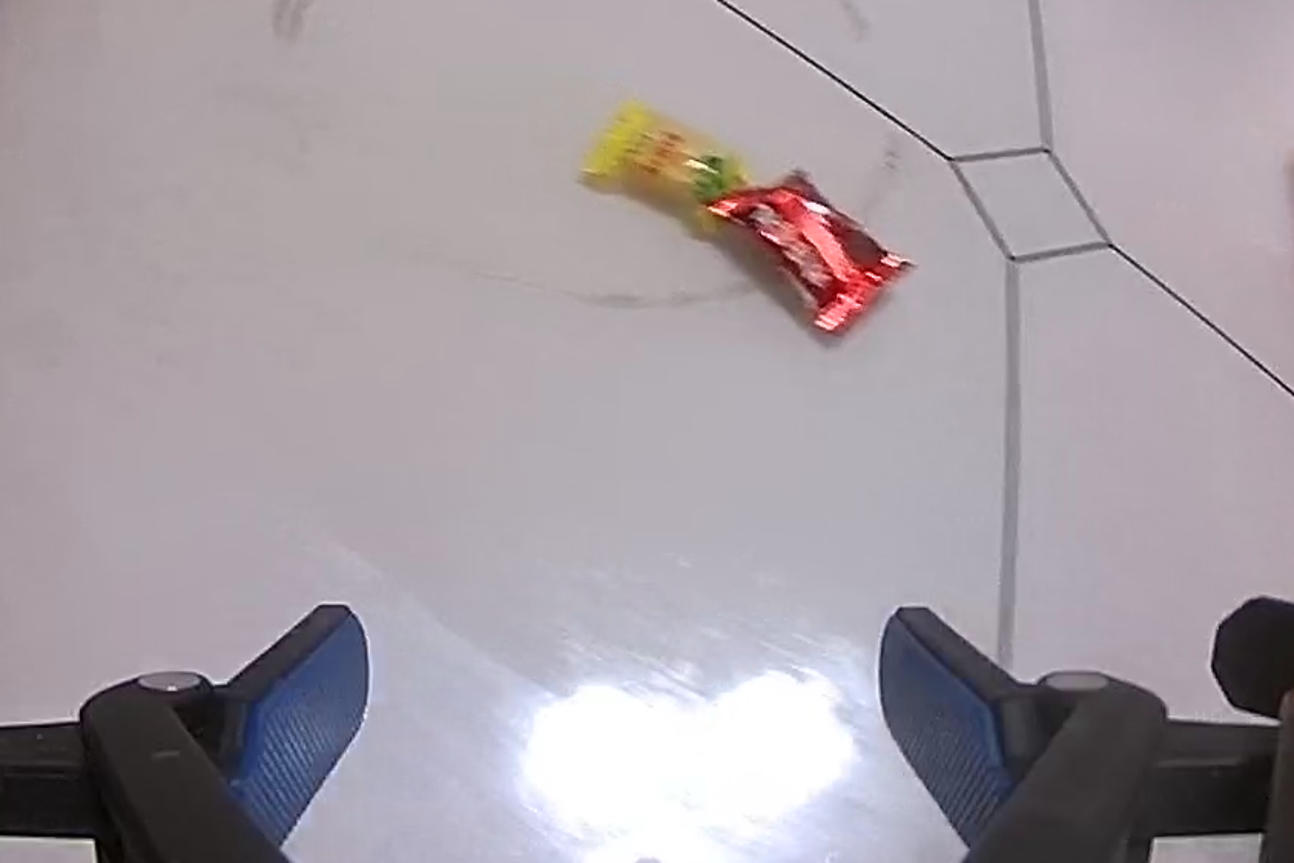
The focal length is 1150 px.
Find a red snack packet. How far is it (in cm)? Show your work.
Pixel: (840, 267)
Edges: (759, 185), (870, 303)
Size in the image = sqrt((870 - 759)^2 + (303 - 185)^2) = 162 px
True size ≈ 4.9 cm
Distance = focal length * true size / size in the image = 1150 * 4.9 / 162 = 34.8 cm
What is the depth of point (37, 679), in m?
0.239
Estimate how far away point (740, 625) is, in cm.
27.8
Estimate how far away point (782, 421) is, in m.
0.314
